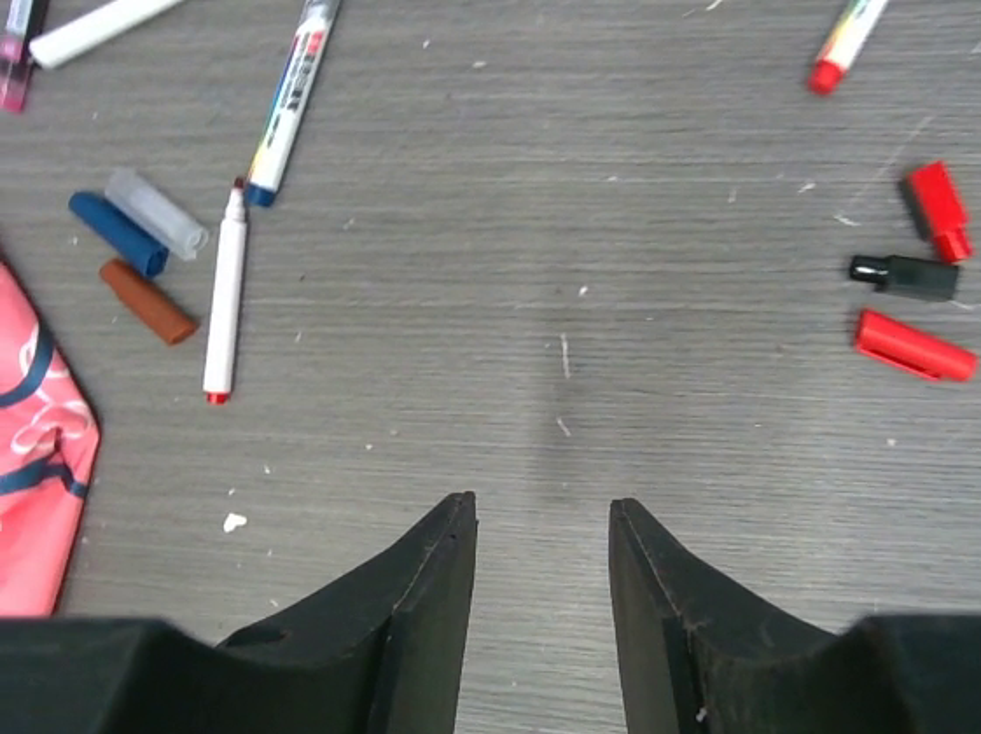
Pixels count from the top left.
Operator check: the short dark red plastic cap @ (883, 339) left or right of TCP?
right
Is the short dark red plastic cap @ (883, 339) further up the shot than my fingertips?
yes
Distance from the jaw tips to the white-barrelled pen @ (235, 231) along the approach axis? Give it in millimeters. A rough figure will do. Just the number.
143
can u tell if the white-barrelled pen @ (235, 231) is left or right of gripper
left
